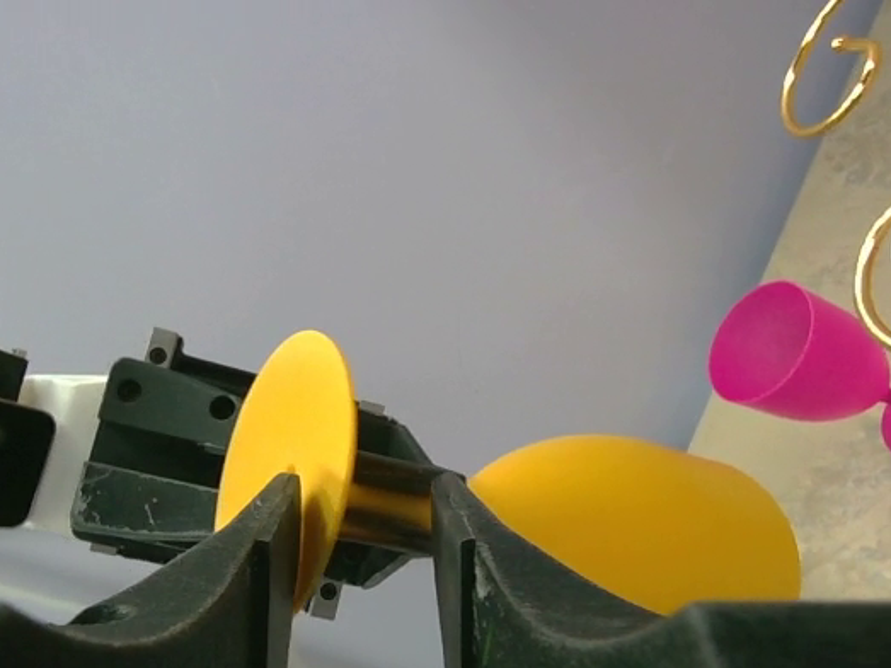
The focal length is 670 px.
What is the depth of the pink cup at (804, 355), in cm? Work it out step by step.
Physical span ≈ 7.6 cm
Opposite edges: (786, 416), (822, 299)
Apparent span = √((822 − 786)² + (416 − 299)²) = 122 px
Depth = focal length × physical span / apparent span = 670 × 7.6 / 122 = 41.7 cm
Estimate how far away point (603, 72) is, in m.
0.651
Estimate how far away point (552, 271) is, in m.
0.691
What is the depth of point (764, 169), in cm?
69.6
